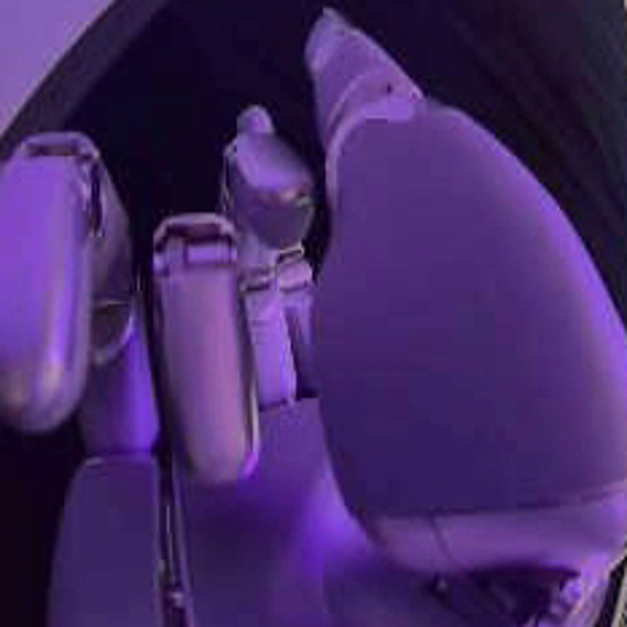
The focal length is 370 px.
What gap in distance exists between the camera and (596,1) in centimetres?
121.2

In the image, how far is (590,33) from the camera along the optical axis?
1116 mm

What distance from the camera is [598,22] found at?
1.18 meters

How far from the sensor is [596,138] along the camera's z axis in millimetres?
1015

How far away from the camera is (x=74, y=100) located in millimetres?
237

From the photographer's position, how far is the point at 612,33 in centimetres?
123.4

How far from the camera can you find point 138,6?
240 millimetres

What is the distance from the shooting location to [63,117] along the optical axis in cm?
23.6
